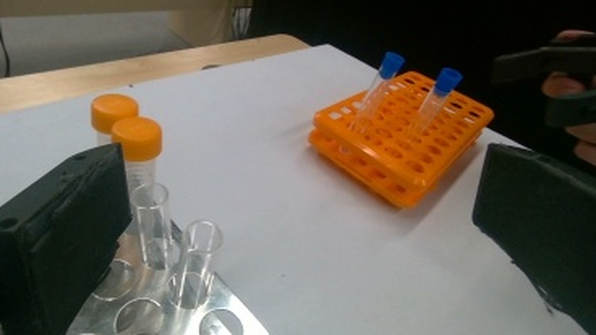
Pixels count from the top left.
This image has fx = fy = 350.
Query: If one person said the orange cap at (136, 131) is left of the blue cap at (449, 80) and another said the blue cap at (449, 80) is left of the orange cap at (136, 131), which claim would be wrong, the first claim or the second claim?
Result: the second claim
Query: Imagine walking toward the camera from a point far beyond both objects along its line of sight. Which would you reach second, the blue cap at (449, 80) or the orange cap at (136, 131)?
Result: the orange cap
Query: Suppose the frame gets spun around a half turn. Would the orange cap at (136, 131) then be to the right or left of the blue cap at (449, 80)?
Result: right
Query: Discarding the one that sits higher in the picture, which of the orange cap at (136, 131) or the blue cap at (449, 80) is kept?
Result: the orange cap
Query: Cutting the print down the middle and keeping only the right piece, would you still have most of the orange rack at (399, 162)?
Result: yes
